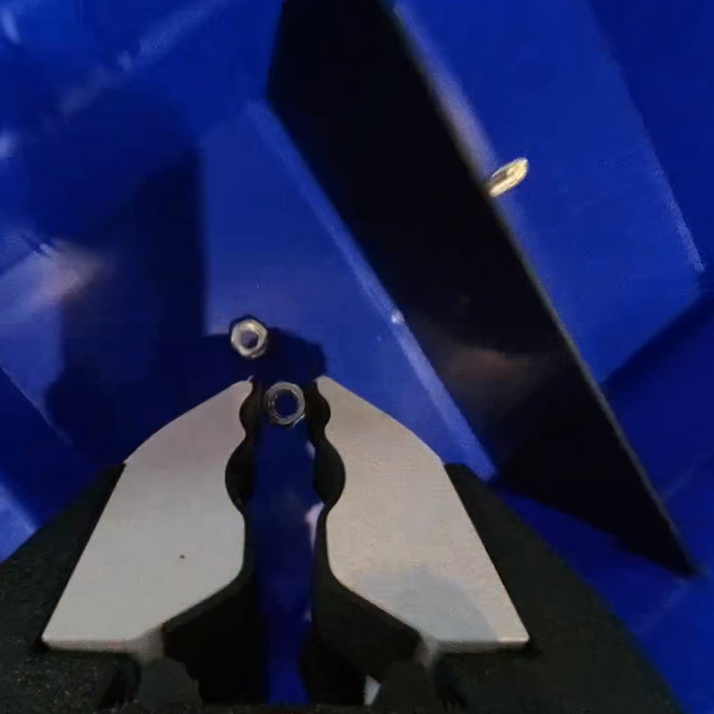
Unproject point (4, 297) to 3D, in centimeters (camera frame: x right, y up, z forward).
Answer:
(-11.8, 2.0, 14.4)

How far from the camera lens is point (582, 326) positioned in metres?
0.222

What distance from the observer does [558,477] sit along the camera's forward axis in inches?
6.54

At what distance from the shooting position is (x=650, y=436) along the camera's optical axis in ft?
0.633

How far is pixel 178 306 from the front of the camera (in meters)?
0.164

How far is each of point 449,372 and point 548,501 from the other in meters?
0.061

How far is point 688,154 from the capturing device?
22.3 cm

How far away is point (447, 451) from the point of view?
0.199 meters

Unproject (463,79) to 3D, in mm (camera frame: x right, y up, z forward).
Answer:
(37, 102, 202)

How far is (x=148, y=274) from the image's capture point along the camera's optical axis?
161 mm

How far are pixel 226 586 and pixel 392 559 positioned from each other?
0.086 ft

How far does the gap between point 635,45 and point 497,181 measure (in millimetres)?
88

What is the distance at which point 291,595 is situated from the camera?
0.586 feet

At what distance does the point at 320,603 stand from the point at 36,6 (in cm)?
11.9

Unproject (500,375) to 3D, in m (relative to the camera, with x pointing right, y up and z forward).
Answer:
(0.044, -0.008, 0.157)

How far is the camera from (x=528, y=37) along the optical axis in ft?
0.695
